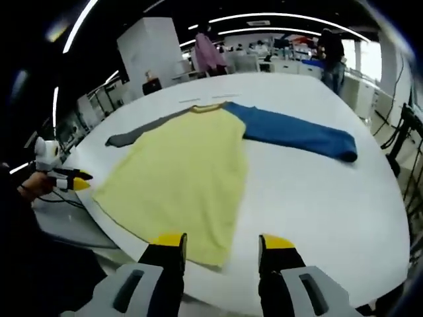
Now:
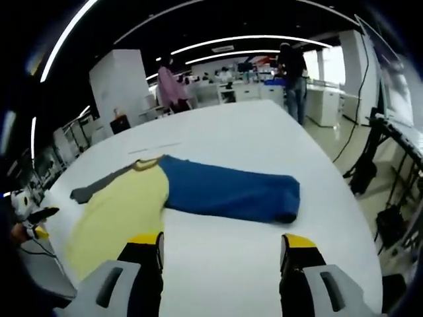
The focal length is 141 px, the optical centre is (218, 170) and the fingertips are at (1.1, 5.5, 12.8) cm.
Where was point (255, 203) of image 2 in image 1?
[323, 145]
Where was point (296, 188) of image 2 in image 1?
[352, 140]
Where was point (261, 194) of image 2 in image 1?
[326, 139]
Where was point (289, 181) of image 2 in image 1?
[346, 134]
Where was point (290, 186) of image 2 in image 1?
[347, 138]
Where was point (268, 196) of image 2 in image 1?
[332, 141]
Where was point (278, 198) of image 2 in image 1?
[340, 143]
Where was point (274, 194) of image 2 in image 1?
[336, 141]
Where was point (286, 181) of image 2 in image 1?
[344, 134]
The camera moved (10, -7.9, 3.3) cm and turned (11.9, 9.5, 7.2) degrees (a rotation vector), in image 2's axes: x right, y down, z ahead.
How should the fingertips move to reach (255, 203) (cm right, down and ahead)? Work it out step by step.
Same point in image 1: (323, 145)
Lens distortion: too large to triangulate
Depth ~ 21.6 cm
Right of the camera ~ 5.9 cm
Down from the camera ~ 5.4 cm
Offset = (right, down, depth) - fingertips = (5.9, 5.4, 21.6) - (1.1, 5.5, 12.8) = (4.8, -0.1, 8.8) cm
Would the fingertips close on that exact spot? no
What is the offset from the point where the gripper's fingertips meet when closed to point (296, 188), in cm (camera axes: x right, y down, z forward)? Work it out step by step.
Same point in image 1: (352, 140)
Lens distortion: too large to triangulate
Depth ~ 20.6 cm
Right of the camera ~ 12.8 cm
Down from the camera ~ 3.0 cm
Offset = (right, down, depth) - fingertips = (12.8, 3.0, 20.6) - (1.1, 5.5, 12.8) = (11.7, -2.5, 7.8) cm
Would the fingertips close on that exact spot? no
